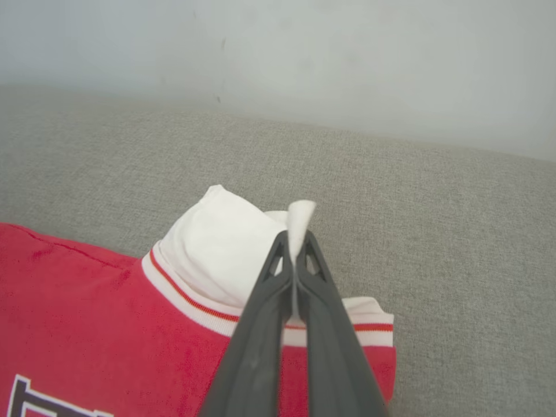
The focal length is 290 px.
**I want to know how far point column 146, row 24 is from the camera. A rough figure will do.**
~42 centimeters

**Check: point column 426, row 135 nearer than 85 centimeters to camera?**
yep

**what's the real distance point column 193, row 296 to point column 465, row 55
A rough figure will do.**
~40 centimeters

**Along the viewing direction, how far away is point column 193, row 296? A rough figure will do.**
~17 centimeters

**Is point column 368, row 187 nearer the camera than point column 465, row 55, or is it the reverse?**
point column 368, row 187

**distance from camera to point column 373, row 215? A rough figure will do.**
~22 centimeters

